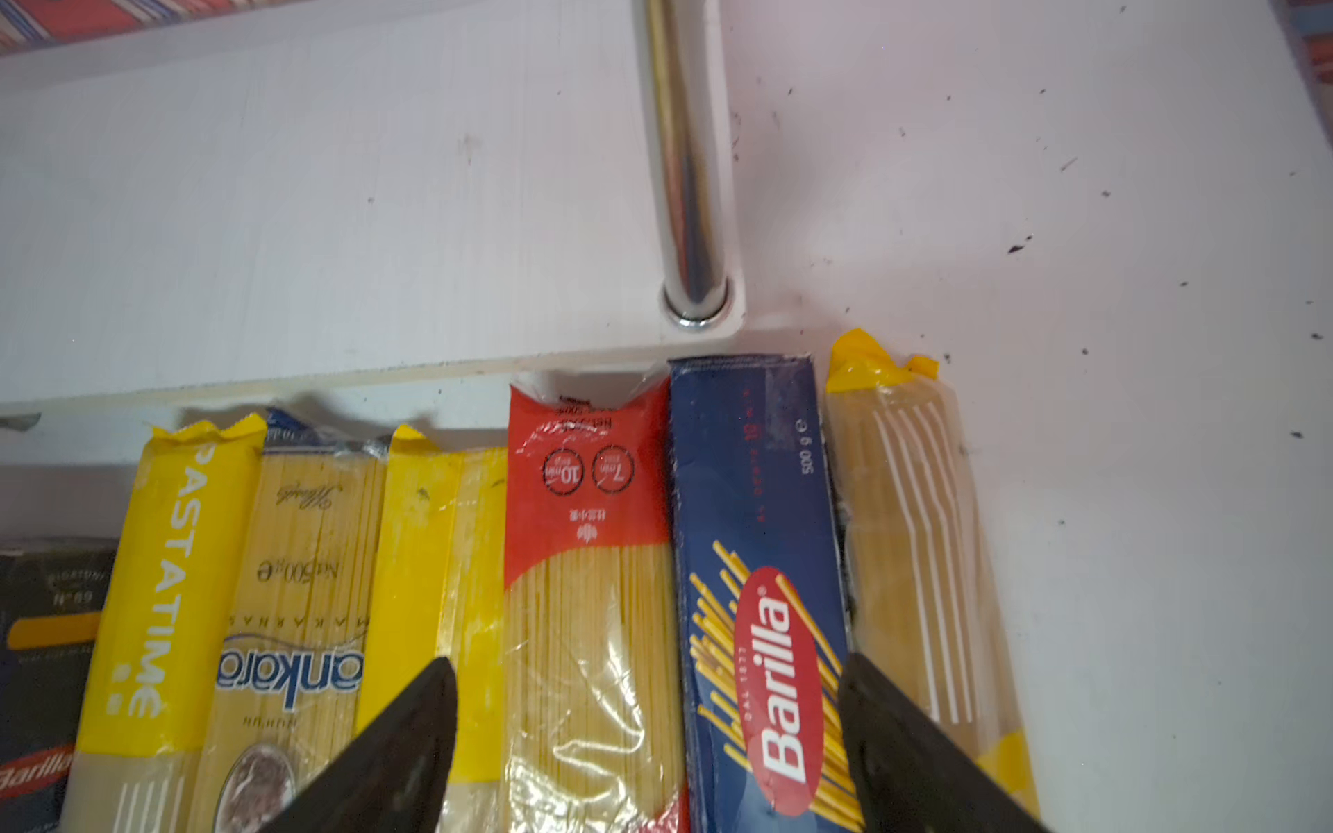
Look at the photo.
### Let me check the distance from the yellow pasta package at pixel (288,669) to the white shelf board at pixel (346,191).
About 226 mm, straight-line.

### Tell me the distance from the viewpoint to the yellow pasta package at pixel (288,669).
Estimated at 229 mm.

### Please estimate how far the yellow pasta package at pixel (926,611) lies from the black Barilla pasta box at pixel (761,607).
approx 62 mm

